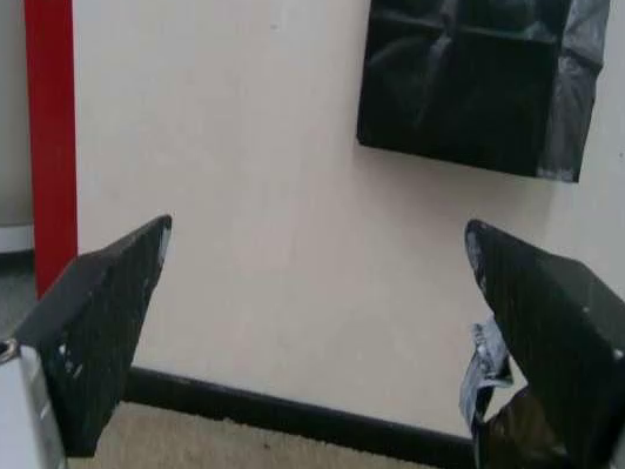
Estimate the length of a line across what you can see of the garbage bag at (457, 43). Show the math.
Actual size ≈ 28.2 cm
Endpoints: (368, 31), (602, 64)
Apparent size = √((602 - 368)² + (64 - 31)²) = 236 px
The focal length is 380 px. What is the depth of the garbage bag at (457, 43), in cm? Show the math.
Depth = focal length × actual size / apparent size = 380 × 28.2 / 236 = 45.4 cm
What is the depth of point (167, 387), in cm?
65.8
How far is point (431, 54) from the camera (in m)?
0.47
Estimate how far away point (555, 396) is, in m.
0.09
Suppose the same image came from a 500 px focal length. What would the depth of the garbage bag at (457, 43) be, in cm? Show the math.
Depth = focal length × actual size / apparent size = 500 × 28.2 / 236 = 59.7 cm
